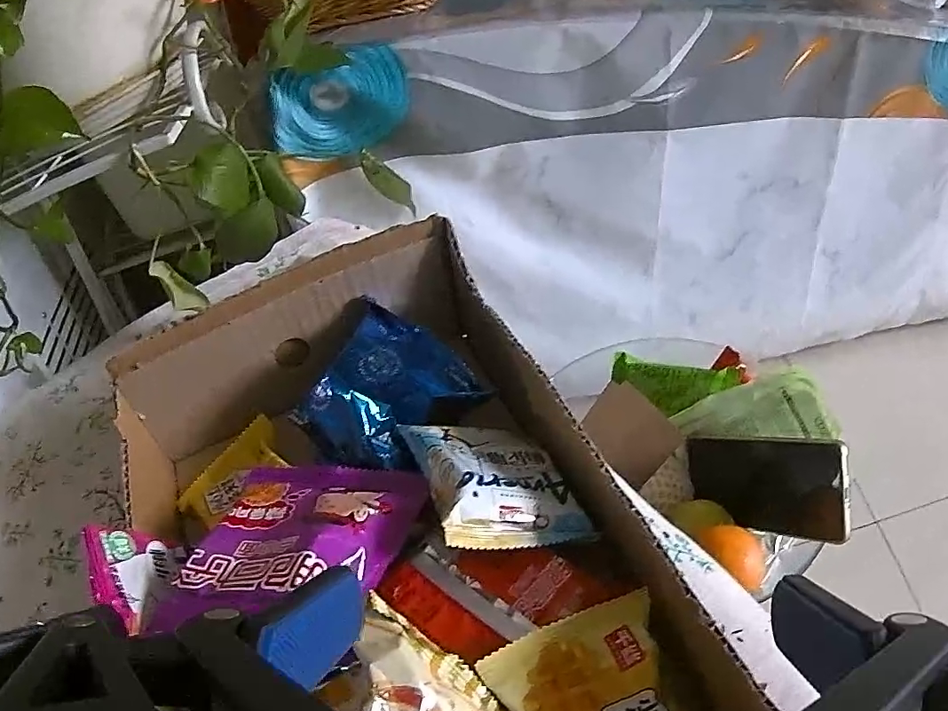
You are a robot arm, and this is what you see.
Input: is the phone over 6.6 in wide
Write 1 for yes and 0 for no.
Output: 0
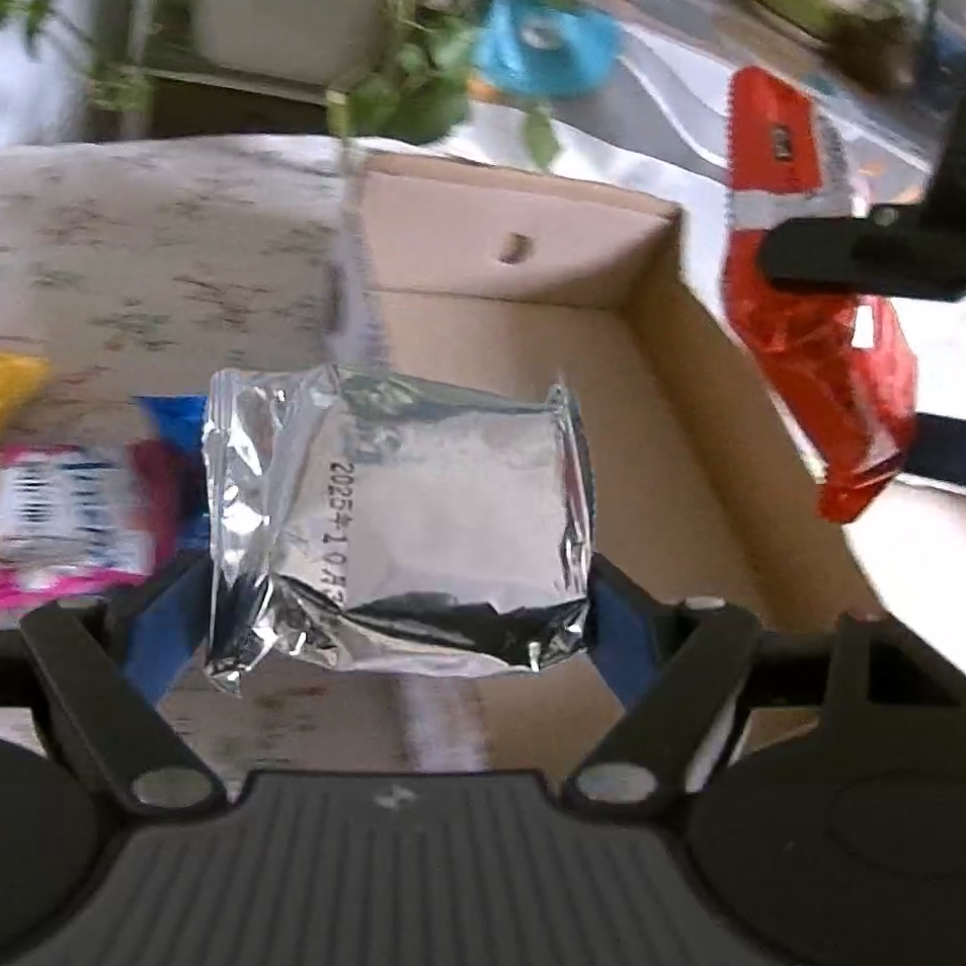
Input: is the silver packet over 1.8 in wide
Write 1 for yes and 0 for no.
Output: 1
